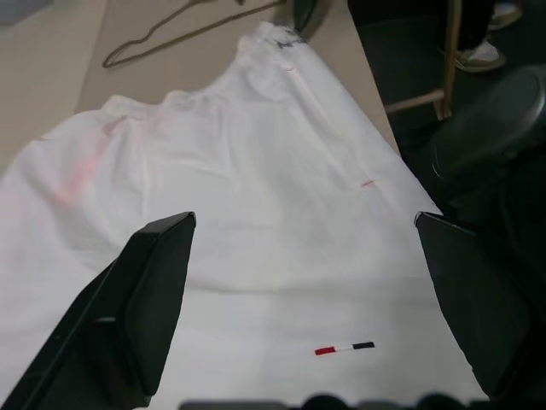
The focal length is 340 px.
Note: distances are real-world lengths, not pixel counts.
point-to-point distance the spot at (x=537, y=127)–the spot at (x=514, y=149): 32 mm
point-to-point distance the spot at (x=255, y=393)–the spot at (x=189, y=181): 182 mm
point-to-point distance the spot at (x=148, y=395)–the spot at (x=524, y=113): 407 mm
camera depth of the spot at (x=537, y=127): 329 mm
